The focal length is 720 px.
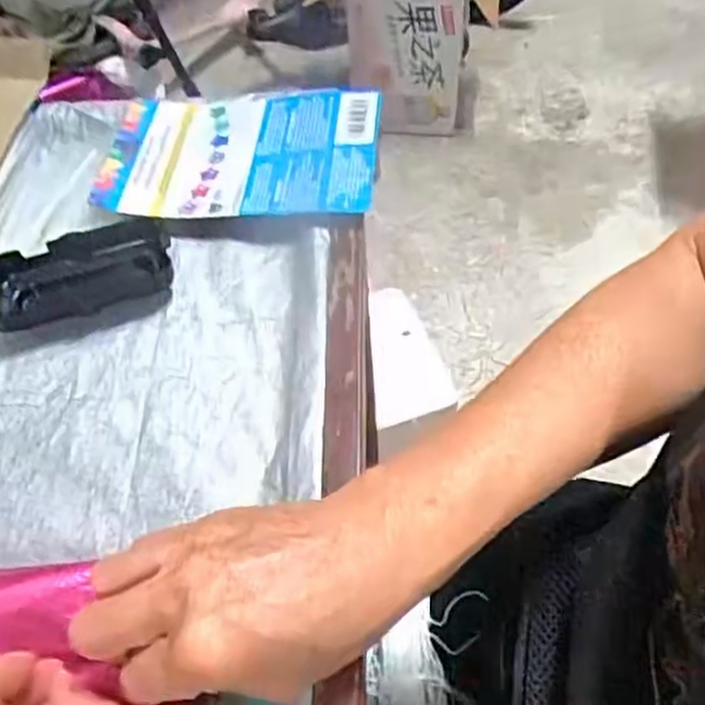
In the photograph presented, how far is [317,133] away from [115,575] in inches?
12.10

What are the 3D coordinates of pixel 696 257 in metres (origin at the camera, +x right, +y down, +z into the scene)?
(0.164, -0.046, 0.346)

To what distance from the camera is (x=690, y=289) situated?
33.6 centimetres

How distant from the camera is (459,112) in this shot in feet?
5.043

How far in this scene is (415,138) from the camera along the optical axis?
61.41 inches

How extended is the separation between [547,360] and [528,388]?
0.061 feet

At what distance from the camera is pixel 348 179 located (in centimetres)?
45.6

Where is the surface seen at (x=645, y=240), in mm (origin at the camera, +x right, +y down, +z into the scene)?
(568, -217, 1405)

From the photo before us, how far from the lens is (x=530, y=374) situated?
0.335 meters

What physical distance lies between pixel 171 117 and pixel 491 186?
103.8 centimetres

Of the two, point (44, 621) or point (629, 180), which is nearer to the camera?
point (44, 621)

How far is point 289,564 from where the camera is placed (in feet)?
0.901

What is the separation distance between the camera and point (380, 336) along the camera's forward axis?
3.821ft

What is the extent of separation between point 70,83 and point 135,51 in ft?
0.577

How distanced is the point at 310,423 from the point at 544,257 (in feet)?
3.630

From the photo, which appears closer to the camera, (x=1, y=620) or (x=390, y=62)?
(x=1, y=620)

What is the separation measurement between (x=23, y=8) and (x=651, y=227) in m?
1.526

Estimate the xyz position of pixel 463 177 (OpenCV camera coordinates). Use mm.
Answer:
(224, -353, 1463)

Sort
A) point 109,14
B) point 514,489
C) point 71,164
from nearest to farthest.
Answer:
point 514,489 → point 71,164 → point 109,14

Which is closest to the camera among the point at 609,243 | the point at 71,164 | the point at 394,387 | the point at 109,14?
the point at 71,164

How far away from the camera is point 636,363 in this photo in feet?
1.062

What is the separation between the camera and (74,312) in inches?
17.22

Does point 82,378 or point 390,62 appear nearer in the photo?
point 82,378
